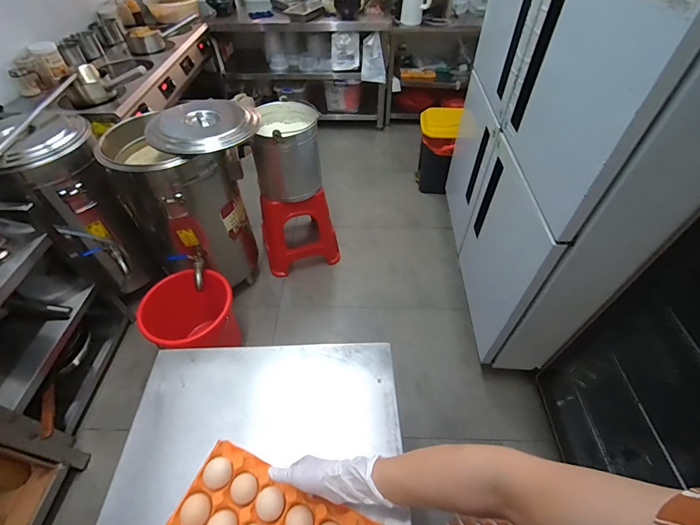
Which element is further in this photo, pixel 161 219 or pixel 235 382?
pixel 161 219

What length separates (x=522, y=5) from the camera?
1088mm

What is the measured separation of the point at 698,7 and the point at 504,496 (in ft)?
2.371

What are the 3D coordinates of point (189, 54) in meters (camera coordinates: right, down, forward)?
(-0.963, -1.248, 2.030)

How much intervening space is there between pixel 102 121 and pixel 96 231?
0.467 m

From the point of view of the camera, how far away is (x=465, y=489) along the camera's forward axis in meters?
0.356

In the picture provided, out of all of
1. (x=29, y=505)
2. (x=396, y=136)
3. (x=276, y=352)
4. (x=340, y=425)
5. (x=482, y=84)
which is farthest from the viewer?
(x=396, y=136)

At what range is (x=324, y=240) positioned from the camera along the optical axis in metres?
1.777

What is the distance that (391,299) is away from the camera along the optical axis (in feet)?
5.602

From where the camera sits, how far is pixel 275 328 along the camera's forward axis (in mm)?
1583

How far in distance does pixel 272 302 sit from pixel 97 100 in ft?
3.822

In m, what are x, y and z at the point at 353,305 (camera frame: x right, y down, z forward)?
(0.020, 0.211, 1.683)

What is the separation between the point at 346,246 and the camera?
1883 millimetres

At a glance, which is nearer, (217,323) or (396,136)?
(217,323)

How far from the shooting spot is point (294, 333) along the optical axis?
5.036 feet

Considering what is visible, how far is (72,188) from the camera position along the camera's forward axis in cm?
123.4

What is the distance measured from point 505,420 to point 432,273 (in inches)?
28.53

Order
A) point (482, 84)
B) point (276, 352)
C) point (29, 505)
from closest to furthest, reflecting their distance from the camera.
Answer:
point (276, 352), point (29, 505), point (482, 84)

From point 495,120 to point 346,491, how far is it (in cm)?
128.3

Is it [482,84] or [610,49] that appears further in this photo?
[482,84]

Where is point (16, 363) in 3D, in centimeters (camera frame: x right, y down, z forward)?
(-117.9, 35.7, 119.6)

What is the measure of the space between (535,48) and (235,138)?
103.3cm

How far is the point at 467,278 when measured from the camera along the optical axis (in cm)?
149.8
